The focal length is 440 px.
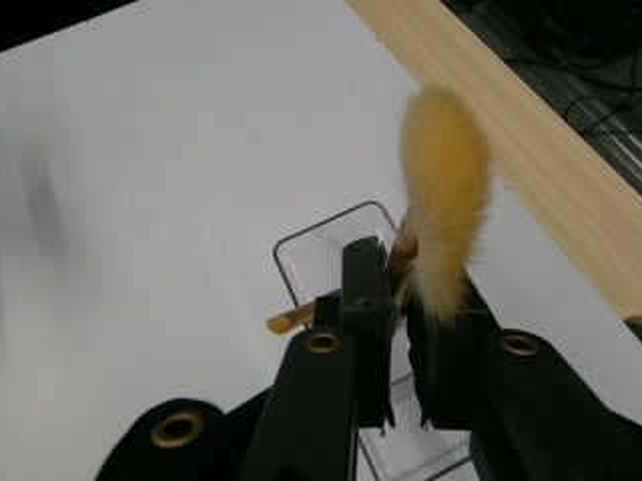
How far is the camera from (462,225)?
2.92 inches

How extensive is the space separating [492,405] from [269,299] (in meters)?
0.255

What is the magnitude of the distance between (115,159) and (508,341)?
0.388 meters

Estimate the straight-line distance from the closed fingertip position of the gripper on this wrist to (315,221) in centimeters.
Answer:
22.8

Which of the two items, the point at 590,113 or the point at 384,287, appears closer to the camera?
the point at 384,287

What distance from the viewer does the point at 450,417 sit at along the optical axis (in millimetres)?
76

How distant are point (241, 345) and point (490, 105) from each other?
313mm

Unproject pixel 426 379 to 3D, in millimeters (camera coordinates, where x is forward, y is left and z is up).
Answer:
(78, -19, -25)

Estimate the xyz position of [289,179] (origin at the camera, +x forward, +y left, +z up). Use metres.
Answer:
(0.357, 0.025, 0.050)

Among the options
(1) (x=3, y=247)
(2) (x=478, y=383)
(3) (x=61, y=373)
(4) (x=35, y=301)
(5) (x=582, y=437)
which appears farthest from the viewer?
(1) (x=3, y=247)

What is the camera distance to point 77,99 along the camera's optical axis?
42.4cm

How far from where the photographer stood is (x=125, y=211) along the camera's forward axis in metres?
0.363

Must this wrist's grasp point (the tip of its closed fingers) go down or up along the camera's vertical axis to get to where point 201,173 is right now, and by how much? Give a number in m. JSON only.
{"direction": "up", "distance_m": 0.065}

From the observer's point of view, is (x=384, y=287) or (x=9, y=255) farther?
(x=9, y=255)

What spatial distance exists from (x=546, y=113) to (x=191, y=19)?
366mm

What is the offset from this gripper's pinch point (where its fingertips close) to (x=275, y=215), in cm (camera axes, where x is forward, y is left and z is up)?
(23.3, 5.1, 2.8)

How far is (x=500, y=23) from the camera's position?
1580 mm

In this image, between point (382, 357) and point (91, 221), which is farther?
point (91, 221)

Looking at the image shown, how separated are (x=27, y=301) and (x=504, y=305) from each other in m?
0.350

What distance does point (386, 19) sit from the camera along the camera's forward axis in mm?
467

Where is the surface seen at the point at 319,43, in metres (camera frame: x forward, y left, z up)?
(0.423, 0.000, 0.192)

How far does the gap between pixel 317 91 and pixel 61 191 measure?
0.773ft

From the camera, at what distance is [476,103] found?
16.06 inches

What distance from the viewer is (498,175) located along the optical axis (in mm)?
371

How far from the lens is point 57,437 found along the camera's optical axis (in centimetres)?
29.1

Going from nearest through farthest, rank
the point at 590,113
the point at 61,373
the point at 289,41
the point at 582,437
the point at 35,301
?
1. the point at 582,437
2. the point at 61,373
3. the point at 35,301
4. the point at 289,41
5. the point at 590,113

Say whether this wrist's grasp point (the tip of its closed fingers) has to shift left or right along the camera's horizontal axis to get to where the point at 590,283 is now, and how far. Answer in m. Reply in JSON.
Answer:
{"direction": "right", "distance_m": 0.194}
